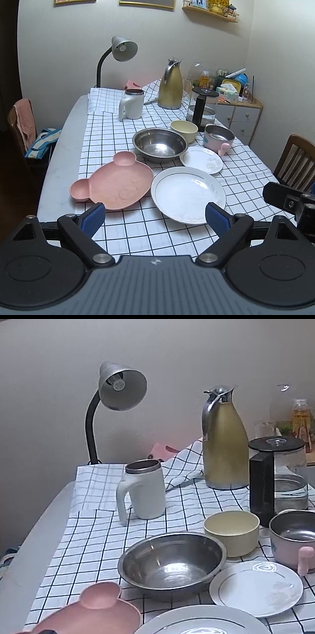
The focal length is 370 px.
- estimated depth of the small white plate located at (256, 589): 0.57 m.
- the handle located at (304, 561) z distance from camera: 0.55 m.
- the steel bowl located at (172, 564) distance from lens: 0.67 m.
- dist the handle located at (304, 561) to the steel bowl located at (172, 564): 0.25 m.
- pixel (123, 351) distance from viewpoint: 1.31 m.
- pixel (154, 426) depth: 1.40 m.
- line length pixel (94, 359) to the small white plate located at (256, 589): 1.05 m.
